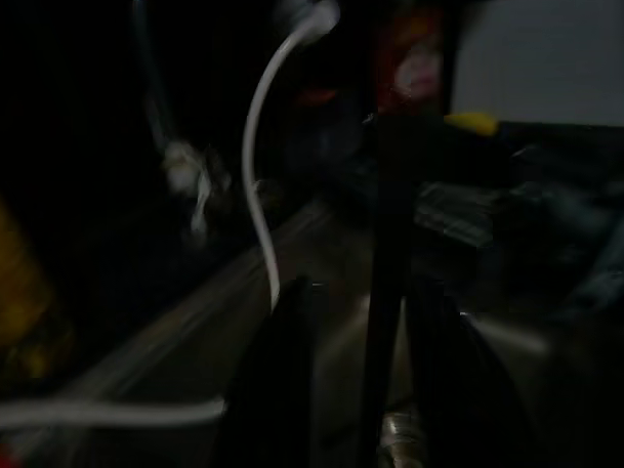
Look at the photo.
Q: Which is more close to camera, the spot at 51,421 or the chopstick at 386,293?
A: The chopstick at 386,293
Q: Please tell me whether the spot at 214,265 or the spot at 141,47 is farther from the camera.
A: The spot at 214,265
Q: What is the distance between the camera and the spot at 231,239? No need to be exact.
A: Approximately 49 cm
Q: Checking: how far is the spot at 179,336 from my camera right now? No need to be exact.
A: Approximately 41 cm
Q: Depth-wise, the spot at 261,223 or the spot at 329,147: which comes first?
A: The spot at 261,223
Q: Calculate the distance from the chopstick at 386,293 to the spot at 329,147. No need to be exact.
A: Approximately 52 cm
